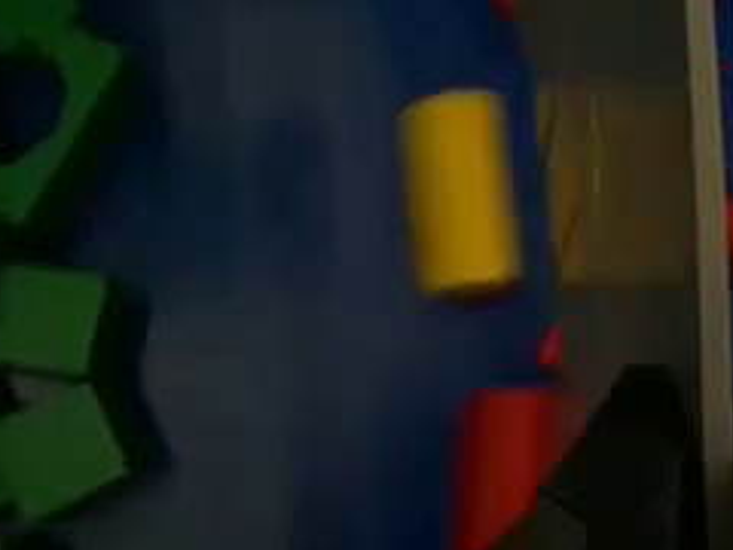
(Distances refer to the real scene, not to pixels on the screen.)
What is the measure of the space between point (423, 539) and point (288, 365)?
68 mm

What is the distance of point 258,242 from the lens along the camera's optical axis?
33.1cm

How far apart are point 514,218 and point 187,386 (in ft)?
0.37

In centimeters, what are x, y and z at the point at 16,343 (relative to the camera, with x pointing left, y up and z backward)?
(9.5, -1.9, -30.7)

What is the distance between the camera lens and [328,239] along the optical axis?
1.085 ft

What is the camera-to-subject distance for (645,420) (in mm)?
85

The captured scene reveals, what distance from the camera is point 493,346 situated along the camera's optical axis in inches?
12.73

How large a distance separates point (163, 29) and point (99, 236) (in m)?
0.07

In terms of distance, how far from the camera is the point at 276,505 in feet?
1.05

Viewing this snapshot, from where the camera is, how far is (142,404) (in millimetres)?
325

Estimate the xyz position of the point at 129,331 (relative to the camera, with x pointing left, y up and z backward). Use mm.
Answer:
(69, -17, -328)

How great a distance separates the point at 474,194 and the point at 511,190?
17 millimetres

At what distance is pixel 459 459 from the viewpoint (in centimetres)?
30.1

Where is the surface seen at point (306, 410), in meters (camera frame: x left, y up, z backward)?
(0.017, -0.042, -0.323)

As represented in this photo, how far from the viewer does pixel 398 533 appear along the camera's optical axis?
31.6 cm

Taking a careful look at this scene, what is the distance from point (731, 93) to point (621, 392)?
26.8cm

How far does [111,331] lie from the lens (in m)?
0.32

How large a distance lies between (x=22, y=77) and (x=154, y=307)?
83 millimetres
